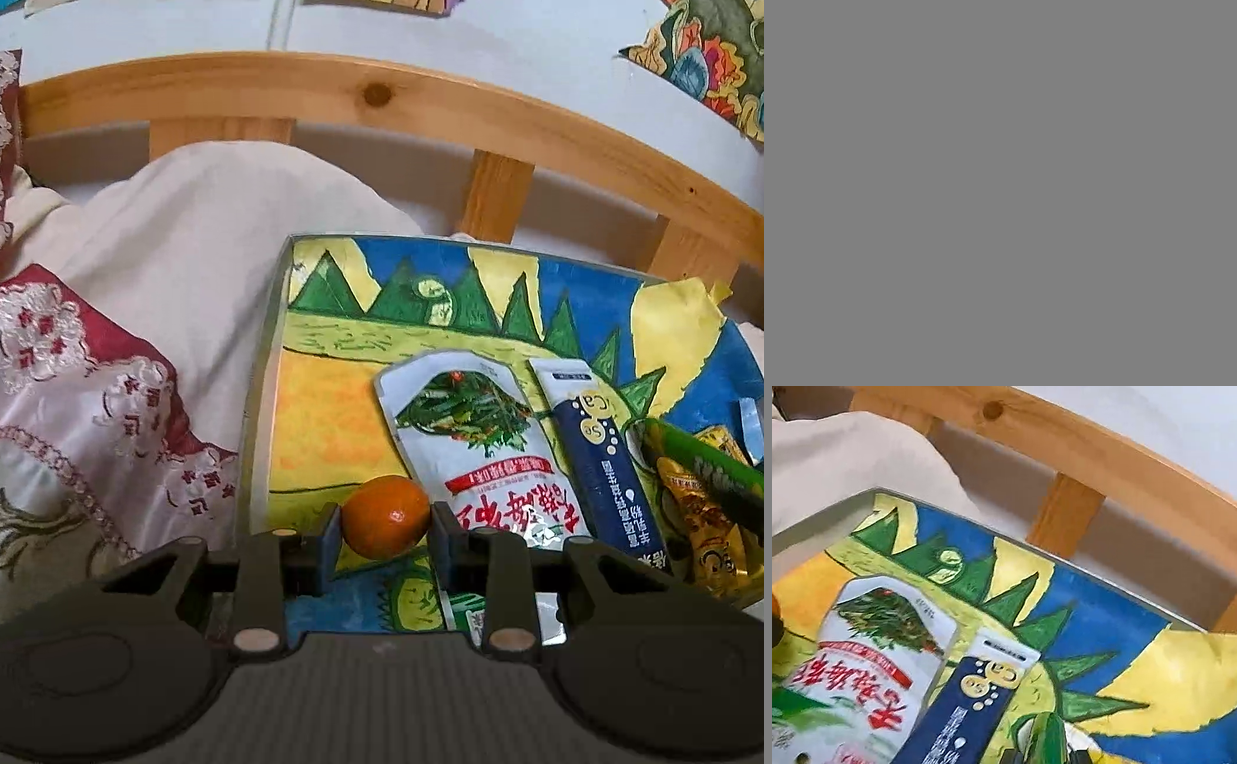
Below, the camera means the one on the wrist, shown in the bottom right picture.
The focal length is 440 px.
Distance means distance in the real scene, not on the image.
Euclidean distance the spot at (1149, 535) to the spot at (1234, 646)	126 millimeters
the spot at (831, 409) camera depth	485 millimeters
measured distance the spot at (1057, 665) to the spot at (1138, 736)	73 millimeters
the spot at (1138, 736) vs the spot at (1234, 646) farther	The spot at (1234, 646)
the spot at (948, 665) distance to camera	269 millimeters
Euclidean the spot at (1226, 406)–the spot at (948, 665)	356 millimeters
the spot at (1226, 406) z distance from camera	374 millimeters
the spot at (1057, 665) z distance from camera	290 millimeters
